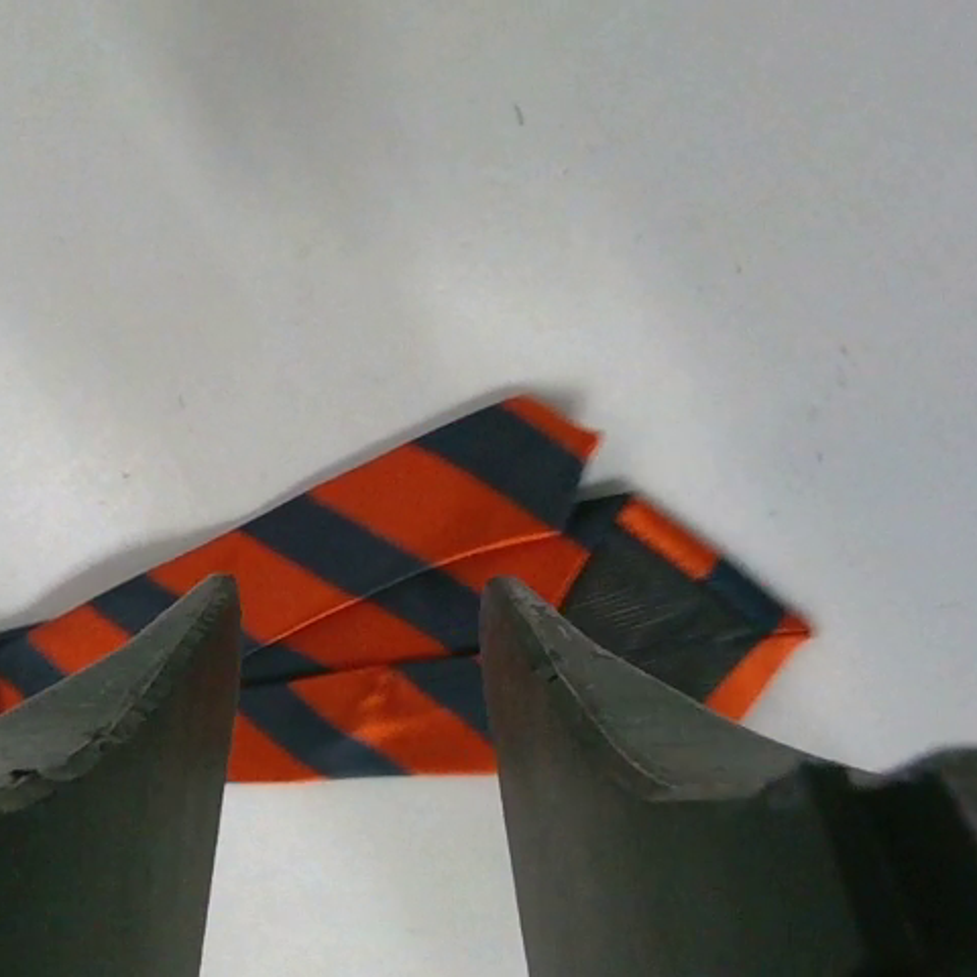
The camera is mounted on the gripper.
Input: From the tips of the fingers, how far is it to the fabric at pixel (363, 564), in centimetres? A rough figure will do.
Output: 8 centimetres, roughly.
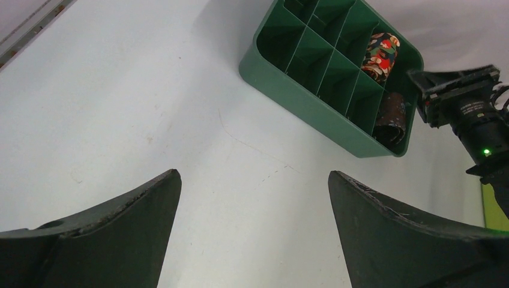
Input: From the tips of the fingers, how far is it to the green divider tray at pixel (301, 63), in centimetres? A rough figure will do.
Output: 37 centimetres, roughly.
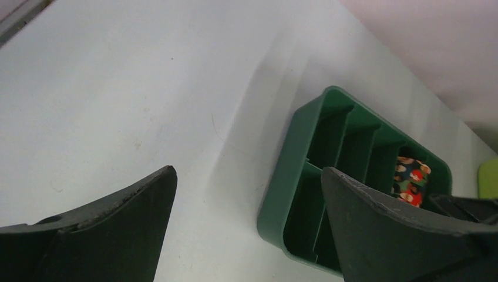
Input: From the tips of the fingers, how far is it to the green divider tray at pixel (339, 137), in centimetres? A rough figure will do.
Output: 26 centimetres, roughly.
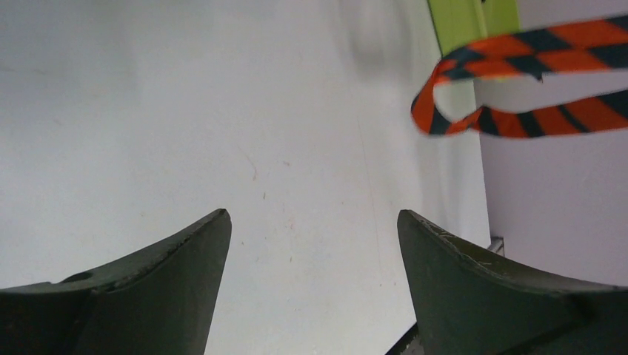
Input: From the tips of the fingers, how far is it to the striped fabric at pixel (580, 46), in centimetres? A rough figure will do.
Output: 29 centimetres, roughly.
